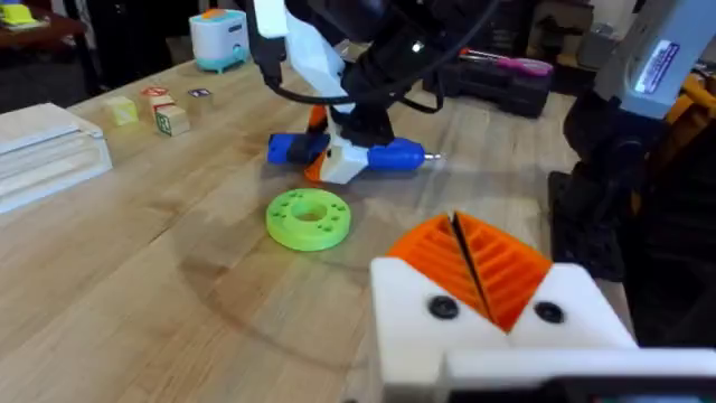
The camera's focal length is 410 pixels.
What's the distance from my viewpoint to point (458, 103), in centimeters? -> 77.7
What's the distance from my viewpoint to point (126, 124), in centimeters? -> 58.3
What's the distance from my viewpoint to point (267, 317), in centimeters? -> 33.9
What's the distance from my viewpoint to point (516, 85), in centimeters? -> 73.1
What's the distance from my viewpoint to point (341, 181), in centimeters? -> 48.4
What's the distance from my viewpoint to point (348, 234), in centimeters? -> 43.4
